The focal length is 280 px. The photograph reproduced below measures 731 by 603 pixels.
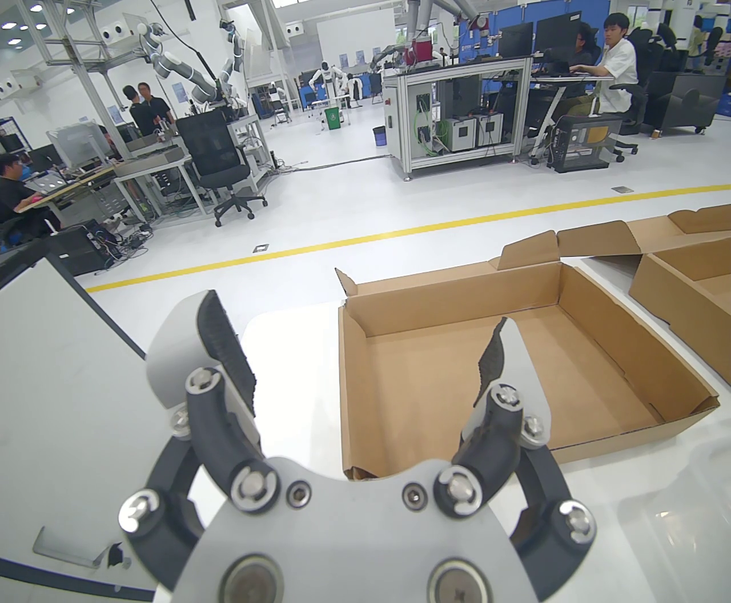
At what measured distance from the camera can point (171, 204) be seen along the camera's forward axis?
3675 millimetres

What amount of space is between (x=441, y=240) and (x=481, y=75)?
2362mm

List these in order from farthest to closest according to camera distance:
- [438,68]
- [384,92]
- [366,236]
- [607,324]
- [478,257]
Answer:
[384,92]
[438,68]
[366,236]
[478,257]
[607,324]

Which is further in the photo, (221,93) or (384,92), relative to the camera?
(221,93)

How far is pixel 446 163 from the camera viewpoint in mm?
3040

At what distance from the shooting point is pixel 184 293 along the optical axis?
203.6 centimetres

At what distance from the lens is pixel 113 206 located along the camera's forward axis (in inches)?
125.93

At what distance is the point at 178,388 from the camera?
0.087m

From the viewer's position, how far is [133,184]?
3.357 metres

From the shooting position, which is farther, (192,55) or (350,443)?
(192,55)

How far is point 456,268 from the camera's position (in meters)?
0.621

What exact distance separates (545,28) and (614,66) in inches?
27.99

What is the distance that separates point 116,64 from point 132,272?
3.581 m

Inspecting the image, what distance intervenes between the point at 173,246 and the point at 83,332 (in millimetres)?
2769

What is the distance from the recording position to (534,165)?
2.644 metres

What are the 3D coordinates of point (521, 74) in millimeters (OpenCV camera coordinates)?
(1556, -2164, 2398)

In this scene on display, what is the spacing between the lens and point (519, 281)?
0.381 m

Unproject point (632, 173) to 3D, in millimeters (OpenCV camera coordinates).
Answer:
(2503, -1188, 2261)

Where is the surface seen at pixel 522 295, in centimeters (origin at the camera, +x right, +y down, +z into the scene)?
(24.1, -1.3, 38.8)

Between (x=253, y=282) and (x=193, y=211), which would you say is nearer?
(x=253, y=282)

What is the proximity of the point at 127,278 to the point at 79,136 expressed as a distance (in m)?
2.807

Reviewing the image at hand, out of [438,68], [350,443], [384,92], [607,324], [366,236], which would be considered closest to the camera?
[350,443]

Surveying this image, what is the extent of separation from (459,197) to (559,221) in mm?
826
